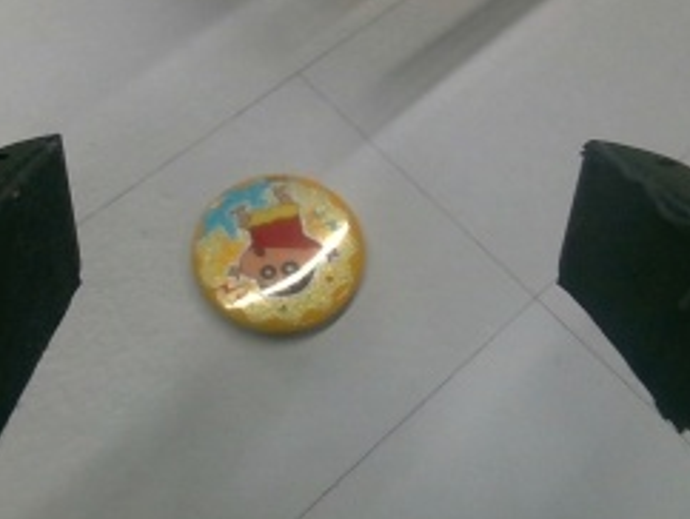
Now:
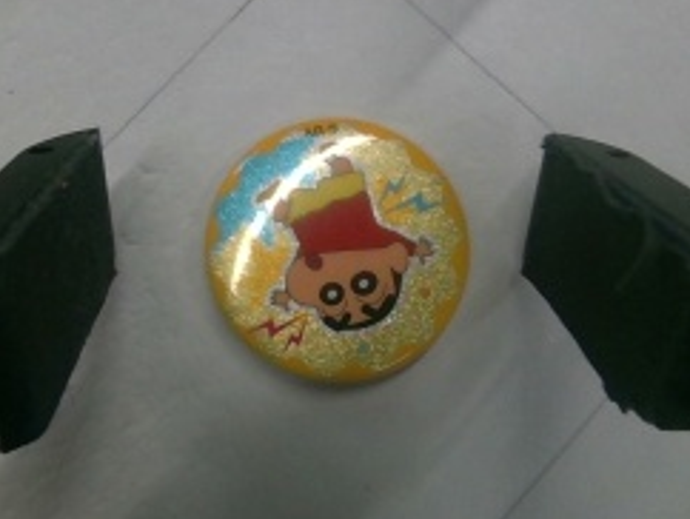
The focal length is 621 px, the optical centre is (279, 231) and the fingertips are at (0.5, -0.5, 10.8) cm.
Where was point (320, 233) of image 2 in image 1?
[266, 235]
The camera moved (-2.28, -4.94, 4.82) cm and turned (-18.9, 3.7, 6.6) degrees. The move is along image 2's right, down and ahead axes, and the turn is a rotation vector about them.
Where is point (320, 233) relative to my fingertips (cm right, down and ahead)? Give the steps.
Same point in image 1: (266, 235)
Lens distortion: small
Corrected for the turn = (266, 235) rotated by (18.9, -3.7, -6.6) degrees = (212, 27)
Disparity in y = 27 - 233 = -206 px
Pixels from centre = 27 - 231 = -204 px
Depth = (focal length * move down - pixels from centre * move ahead) / disparity = (621 * (-4.94) - (-204) * 4.82) / (-206) = (-3067.74 - (-983.28)) / (-206) = -2084.46 / (-206) = 10.1 cm
Right of the camera = (x - centre x) * depth / focal length = (320 - 279) * 10.1 / 621 = 0.7 cm
Down from the camera = (y - centre y) * depth / focal length = (233 - 231) * 10.1 / 621 = 0.0 cm
From the fingertips = (right, down, depth) - fingertips = (0.7, 0.0, 10.1) - (0.5, -0.5, 10.8) = (0.2, 0.5, -0.7) cm
Between the fingers? yes
